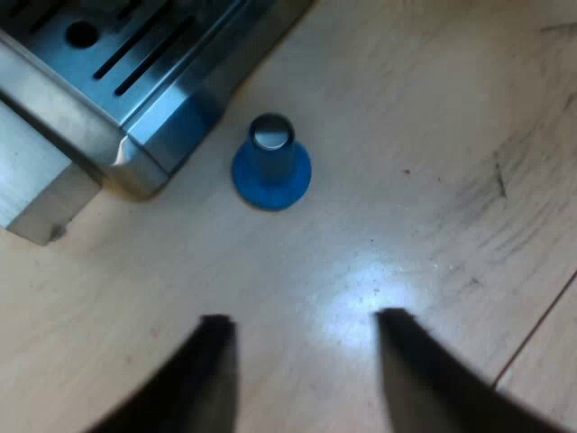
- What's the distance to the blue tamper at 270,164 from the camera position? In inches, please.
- Approx. 11.8 inches
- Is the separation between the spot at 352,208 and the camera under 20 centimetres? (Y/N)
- N
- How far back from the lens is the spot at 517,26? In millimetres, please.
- Approx. 385 millimetres
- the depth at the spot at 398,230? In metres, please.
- Approx. 0.350 metres
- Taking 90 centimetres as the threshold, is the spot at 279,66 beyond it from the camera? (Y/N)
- N
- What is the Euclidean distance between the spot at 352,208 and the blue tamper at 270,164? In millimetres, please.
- Approx. 76 millimetres
